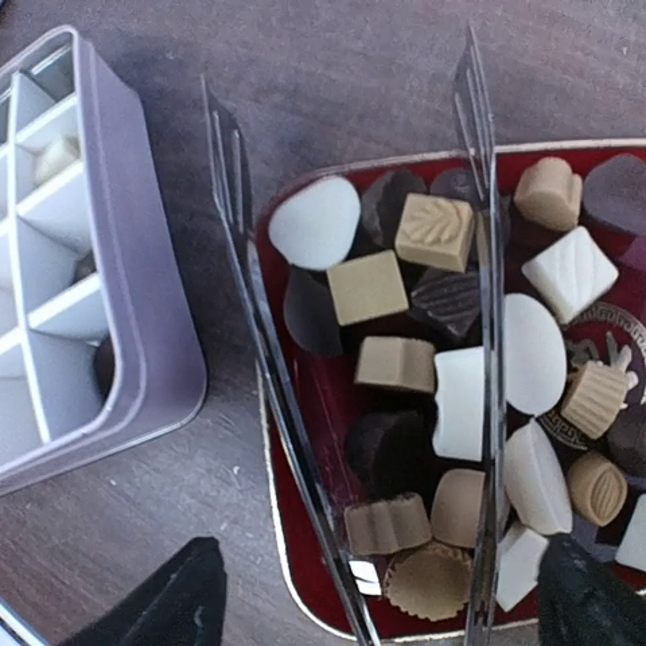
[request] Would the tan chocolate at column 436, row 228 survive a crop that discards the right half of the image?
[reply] no
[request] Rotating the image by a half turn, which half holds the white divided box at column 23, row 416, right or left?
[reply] right
